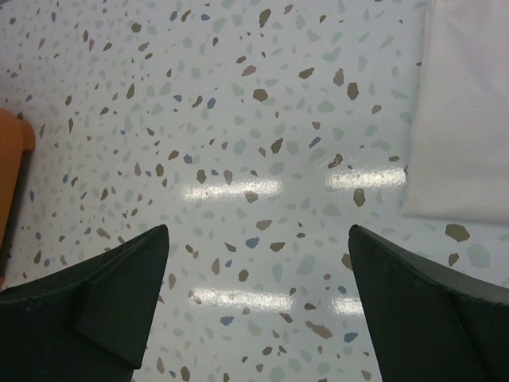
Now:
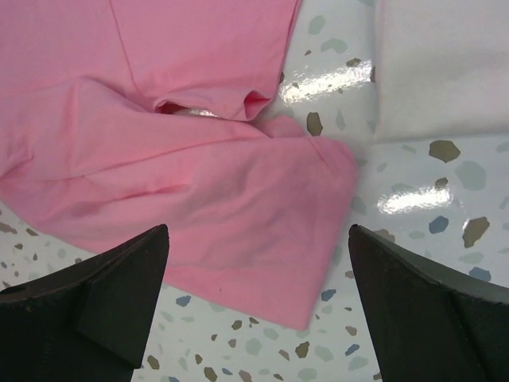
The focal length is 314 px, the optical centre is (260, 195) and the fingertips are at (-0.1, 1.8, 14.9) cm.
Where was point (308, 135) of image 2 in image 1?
[353, 203]
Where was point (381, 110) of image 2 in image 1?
[408, 190]
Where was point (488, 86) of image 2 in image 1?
[488, 188]
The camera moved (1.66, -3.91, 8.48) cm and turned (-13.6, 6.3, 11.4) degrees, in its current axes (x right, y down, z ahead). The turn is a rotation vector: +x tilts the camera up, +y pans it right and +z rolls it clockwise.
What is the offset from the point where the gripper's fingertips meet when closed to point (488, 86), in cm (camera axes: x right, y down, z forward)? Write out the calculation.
Match in image 1: (488, 188)
Lens distortion: small
Without the rotation = (488, 188) rotated by (13.6, -6.3, -11.4) degrees = (436, 74)
Shift in x = 436 - 488 = -52 px
Pixels from centre = 436 - 260 = 176 px
Depth = (focal length · move right - pixels from centre · move ahead) / shift = (314 · 1.66 - 176 · 8.48) / (-52) = (521.24 - 1492.48) / (-52) = -971.24 / (-52) = 18.7 cm
Right of the camera ≈ 13.8 cm
Down from the camera ≈ -6.6 cm
Offset = (right, down, depth) - fingertips = (13.8, -6.6, 18.7) - (-0.1, 1.8, 14.9) = (13.9, -8.4, 3.8) cm
Is that point where the fingertips would close? no
